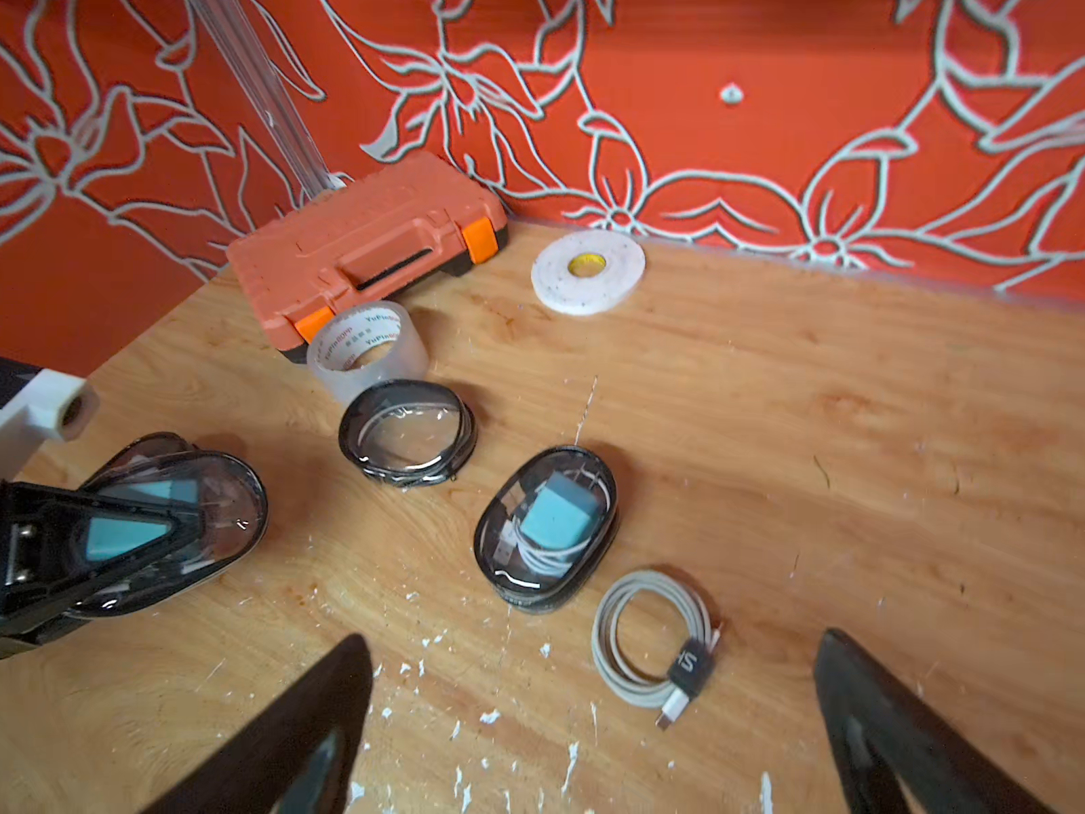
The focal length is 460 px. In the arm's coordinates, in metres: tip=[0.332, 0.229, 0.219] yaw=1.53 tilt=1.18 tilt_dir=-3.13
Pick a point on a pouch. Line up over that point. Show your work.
Pouch: at (237, 504)
Spot straight below the gripper: (642, 756)
Offset right in the image ≈ -0.247 m
Offset up in the image ≈ 0.115 m
Image right, in the arm's axes = (cos(yaw), sin(yaw)) = (cos(1.53), sin(1.53)) = (0.041, 0.999)
Image up, in the arm's axes = (-sin(yaw), cos(yaw)) = (-0.999, 0.041)
Move = offset right × image right + offset up × image up = -0.247 × (0.041, 0.999) + 0.115 × (-0.999, 0.041) = (-0.125, -0.242) m
Goal = tip + move = (0.332, 0.229) + (-0.125, -0.242) = (0.207, -0.013) m
Length of the move = √((-0.125)² + (-0.242)²) = 0.272 m
Lined up already (within 0.02 m)? 0.272 ≥ 0.02, so no
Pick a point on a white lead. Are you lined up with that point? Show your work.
White lead: at (544, 561)
Spot straight below the gripper: (642, 756)
Offset right in the image ≈ -0.055 m
Offset up in the image ≈ 0.091 m
Image right, in the arm's axes = (cos(yaw), sin(yaw)) = (cos(1.53), sin(1.53)) = (0.041, 0.999)
Image up, in the arm's axes = (-sin(yaw), cos(yaw)) = (-0.999, 0.041)
Move = offset right × image right + offset up × image up = -0.055 × (0.041, 0.999) + 0.091 × (-0.999, 0.041) = (-0.093, -0.051) m
Goal = tip + move = (0.332, 0.229) + (-0.093, -0.051) = (0.239, 0.178) m
Length of the move = √((-0.093)² + (-0.051)²) = 0.106 m
Lined up (within 0.02 m)? 0.106 ≥ 0.02, so no
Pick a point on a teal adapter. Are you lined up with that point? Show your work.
Teal adapter: at (169, 490)
Spot straight below the gripper: (642, 756)
Offset right in the image ≈ -0.268 m
Offset up in the image ≈ 0.110 m
Image right, in the arm's axes = (cos(yaw), sin(yaw)) = (cos(1.53), sin(1.53)) = (0.041, 0.999)
Image up, in the arm's axes = (-sin(yaw), cos(yaw)) = (-0.999, 0.041)
Move = offset right × image right + offset up × image up = -0.268 × (0.041, 0.999) + 0.110 × (-0.999, 0.041) = (-0.121, -0.263) m
Goal = tip + move = (0.332, 0.229) + (-0.121, -0.263) = (0.211, -0.034) m
Length of the move = √((-0.121)² + (-0.263)²) = 0.289 m
Lined up (within 0.02 m)? 0.289 ≥ 0.02, so no
